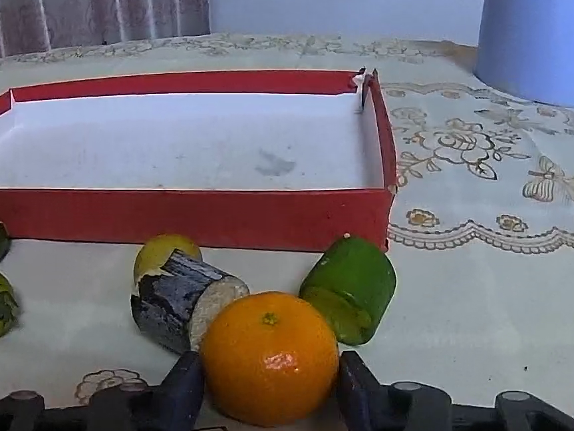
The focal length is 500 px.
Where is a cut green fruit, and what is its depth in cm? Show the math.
Pixel: (351, 288)
Edges: (321, 257), (382, 318)
Size in pixels = √((382 - 321)² + (318 - 257)²) = 86 px
Real size ≈ 3.1 cm
Depth = focal length · real size / size in pixels = 500 · 3.1 / 86 = 18.0 cm
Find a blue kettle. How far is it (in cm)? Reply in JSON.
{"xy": [561, 1], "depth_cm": 38.3}
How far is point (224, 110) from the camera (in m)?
0.375
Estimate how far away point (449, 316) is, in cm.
19.2
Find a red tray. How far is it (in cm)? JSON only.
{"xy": [142, 214], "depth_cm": 22.5}
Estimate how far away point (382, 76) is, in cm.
48.0
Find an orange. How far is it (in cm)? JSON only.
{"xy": [271, 358], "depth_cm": 12.2}
